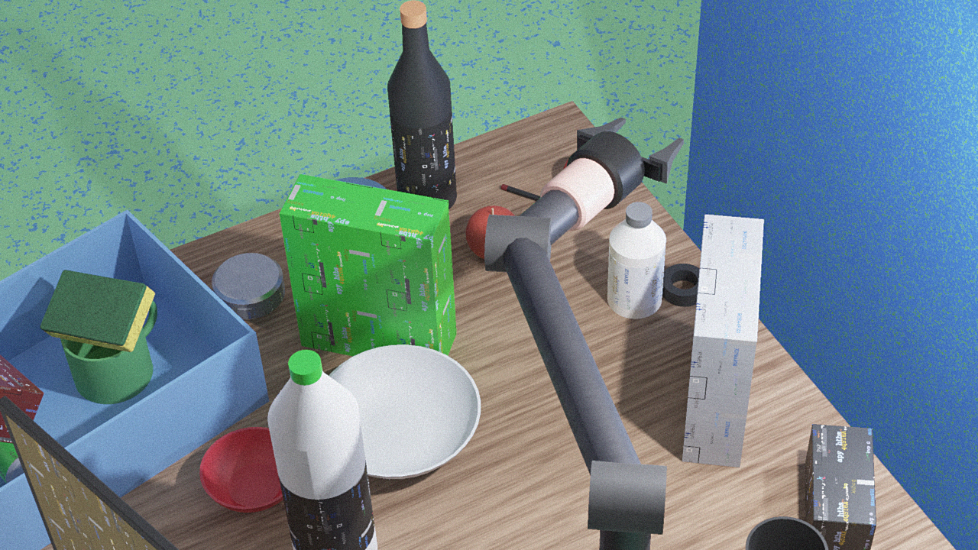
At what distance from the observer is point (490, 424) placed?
1904 millimetres

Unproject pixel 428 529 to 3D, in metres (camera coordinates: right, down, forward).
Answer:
(-0.065, 0.273, 1.809)

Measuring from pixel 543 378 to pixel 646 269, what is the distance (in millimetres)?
173

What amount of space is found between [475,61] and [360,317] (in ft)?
5.029

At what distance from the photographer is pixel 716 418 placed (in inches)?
70.71

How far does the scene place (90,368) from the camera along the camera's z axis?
189.0cm

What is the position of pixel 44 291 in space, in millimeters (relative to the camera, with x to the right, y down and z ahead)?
(-517, 19, 1963)

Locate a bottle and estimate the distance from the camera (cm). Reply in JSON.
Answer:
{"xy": [636, 263], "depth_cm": 193.7}

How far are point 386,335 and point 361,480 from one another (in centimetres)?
29.4

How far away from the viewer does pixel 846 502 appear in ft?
5.682

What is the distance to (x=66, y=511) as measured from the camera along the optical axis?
1351 millimetres

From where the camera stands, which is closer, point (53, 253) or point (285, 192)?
point (53, 253)

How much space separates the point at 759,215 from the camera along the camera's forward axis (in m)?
2.359

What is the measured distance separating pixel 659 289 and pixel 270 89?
1.533m

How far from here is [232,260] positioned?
2.042 m

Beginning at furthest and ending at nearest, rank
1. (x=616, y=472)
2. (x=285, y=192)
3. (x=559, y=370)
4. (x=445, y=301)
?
(x=285, y=192) > (x=445, y=301) > (x=559, y=370) > (x=616, y=472)

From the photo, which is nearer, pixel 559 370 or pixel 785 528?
pixel 559 370

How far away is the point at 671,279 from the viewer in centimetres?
203.3
